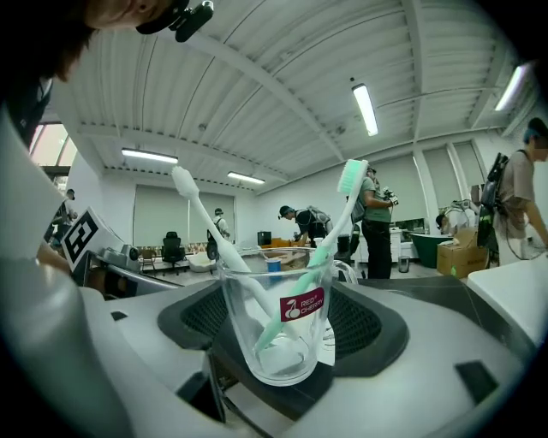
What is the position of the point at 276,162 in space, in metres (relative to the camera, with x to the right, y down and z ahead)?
(0.026, -1.593, 3.448)

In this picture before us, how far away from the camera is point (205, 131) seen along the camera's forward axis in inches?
78.10

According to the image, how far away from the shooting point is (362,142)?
2.52 meters

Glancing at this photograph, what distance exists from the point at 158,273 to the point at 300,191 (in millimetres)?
4880

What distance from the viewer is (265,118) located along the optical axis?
1908mm

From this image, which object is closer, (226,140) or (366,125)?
(366,125)

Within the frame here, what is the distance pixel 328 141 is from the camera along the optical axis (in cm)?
234.9

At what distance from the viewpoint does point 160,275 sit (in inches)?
99.42

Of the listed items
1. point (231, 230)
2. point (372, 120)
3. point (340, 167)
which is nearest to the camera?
point (372, 120)

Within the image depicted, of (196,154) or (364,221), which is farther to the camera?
(196,154)

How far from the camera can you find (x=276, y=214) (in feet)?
15.88

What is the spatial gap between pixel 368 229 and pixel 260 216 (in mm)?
4430

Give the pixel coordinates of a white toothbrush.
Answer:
(225, 248)

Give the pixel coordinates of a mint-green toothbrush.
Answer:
(322, 253)

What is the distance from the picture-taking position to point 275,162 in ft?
11.48

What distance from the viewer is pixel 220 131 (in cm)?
206.5

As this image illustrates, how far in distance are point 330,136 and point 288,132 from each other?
94.4 centimetres

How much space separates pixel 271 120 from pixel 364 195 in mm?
1954

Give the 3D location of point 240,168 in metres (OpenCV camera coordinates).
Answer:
(-1.046, -1.500, 3.664)
